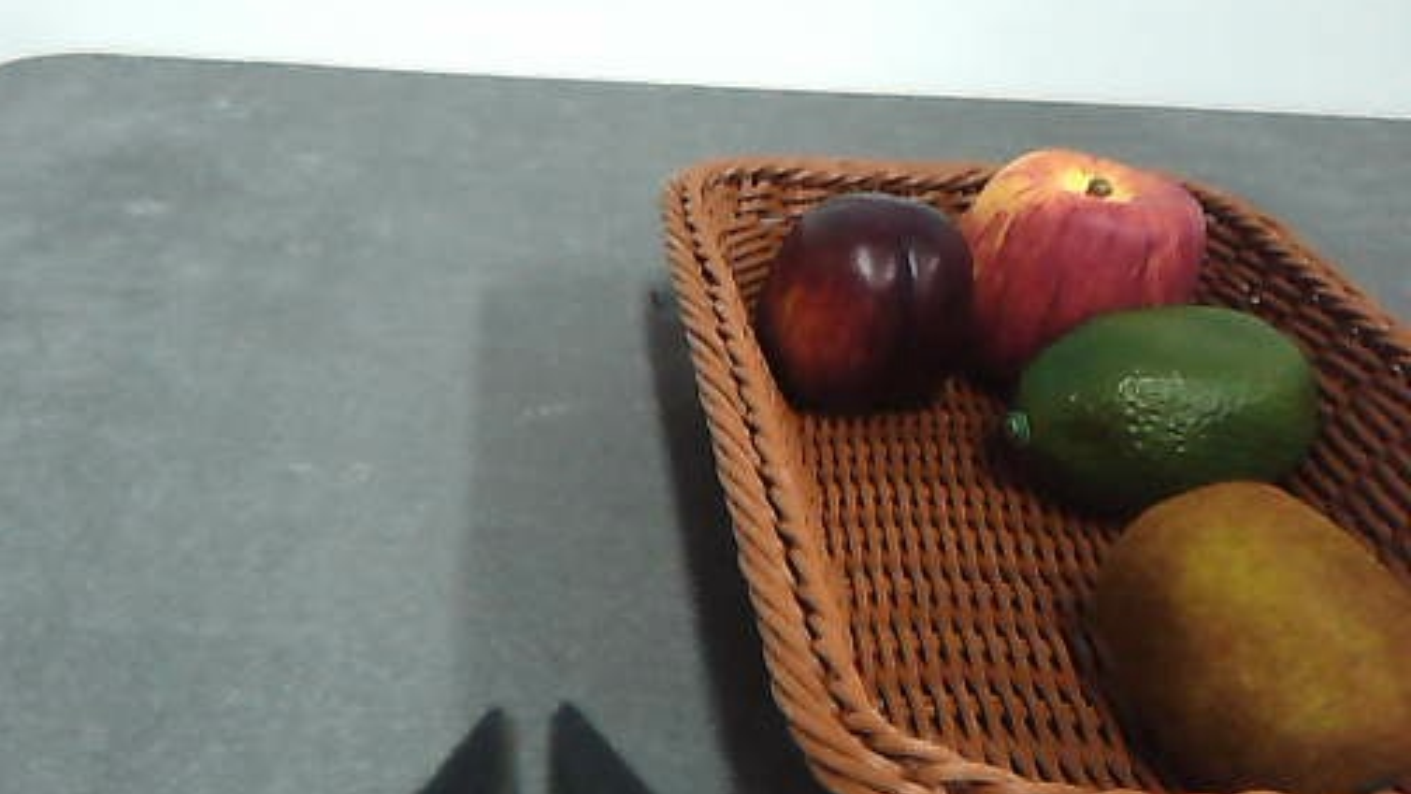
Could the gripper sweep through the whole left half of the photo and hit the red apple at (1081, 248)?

no

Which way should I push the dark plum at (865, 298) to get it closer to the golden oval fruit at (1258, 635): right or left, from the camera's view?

right

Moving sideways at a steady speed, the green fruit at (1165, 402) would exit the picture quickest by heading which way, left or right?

right

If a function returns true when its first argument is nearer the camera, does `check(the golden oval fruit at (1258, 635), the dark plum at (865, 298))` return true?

yes

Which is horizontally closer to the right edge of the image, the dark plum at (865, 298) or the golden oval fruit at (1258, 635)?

the golden oval fruit

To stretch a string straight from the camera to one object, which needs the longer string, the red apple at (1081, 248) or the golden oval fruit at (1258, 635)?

the red apple

